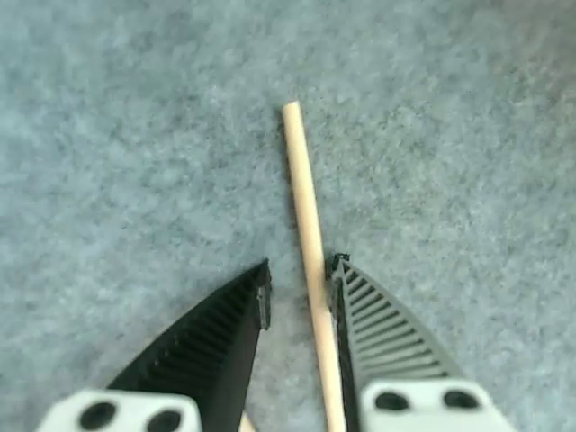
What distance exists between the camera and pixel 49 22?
0.299ft

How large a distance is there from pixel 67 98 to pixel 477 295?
0.421ft

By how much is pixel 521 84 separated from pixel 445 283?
0.205 ft

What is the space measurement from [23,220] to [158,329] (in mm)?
43

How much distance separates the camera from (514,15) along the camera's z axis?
0.11m

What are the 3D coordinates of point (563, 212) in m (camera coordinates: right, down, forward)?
(0.088, -0.001, 0.130)

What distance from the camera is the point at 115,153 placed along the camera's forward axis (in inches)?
3.91

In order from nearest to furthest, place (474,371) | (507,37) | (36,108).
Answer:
(36,108) < (507,37) < (474,371)

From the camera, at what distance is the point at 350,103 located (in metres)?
0.11

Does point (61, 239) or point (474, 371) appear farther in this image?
point (474, 371)

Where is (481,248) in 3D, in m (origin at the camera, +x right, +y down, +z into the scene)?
(0.060, 0.010, 0.127)

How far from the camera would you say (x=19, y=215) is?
98mm

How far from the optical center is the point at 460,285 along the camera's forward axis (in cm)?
12.8

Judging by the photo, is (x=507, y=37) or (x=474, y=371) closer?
(x=507, y=37)

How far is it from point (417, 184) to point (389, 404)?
6.4 cm

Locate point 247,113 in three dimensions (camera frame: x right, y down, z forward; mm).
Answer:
(-10, -26, 104)

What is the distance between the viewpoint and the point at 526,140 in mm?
122

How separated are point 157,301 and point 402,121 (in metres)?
0.08

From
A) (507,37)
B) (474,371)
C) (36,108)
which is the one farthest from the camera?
(474,371)

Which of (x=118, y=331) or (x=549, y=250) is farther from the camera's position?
(x=549, y=250)

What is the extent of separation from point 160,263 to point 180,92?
44 mm

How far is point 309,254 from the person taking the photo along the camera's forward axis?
0.370 feet

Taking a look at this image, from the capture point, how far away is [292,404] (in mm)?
125
